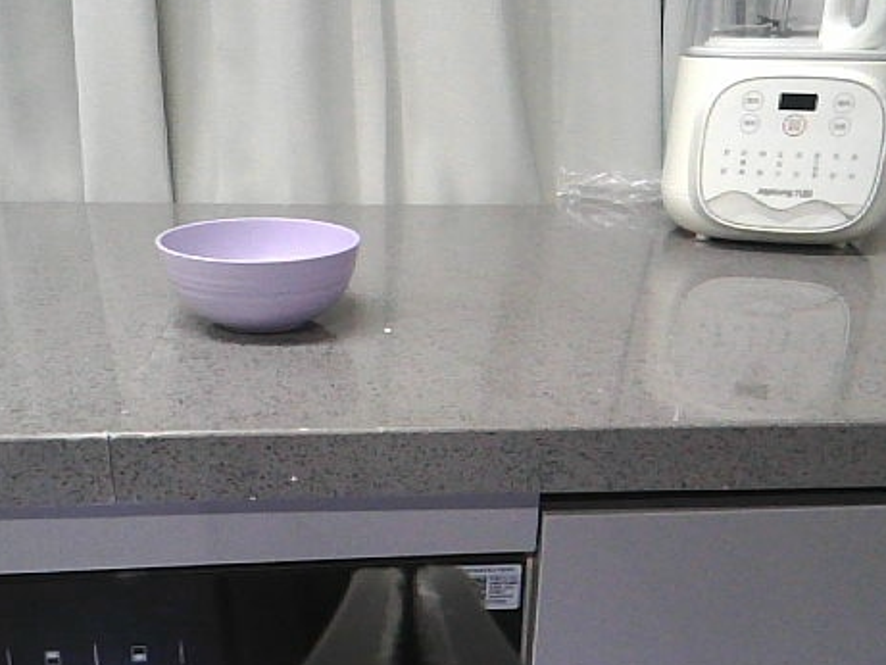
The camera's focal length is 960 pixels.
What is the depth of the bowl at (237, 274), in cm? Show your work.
Actual size ≈ 11.5 cm
Edge pixels: (168, 274), (350, 274)
Size in pixels = 350 - 168 = 182 px
Distance = focal length × actual size / size in pixels = 960 × 11.5 / 182 = 60.7 cm
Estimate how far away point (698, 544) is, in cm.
55.2
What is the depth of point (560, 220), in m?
1.01
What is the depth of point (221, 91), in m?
1.05
